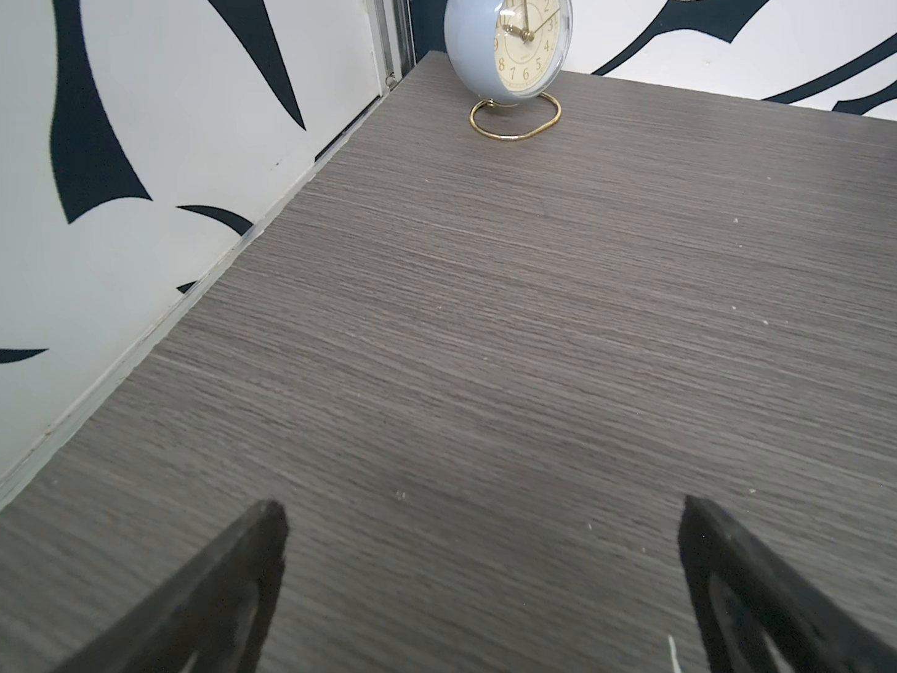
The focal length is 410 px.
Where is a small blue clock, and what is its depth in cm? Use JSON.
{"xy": [507, 16], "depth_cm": 26.2}
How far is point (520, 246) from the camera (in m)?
0.243
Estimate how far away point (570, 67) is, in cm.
41.5
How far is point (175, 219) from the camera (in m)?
0.274
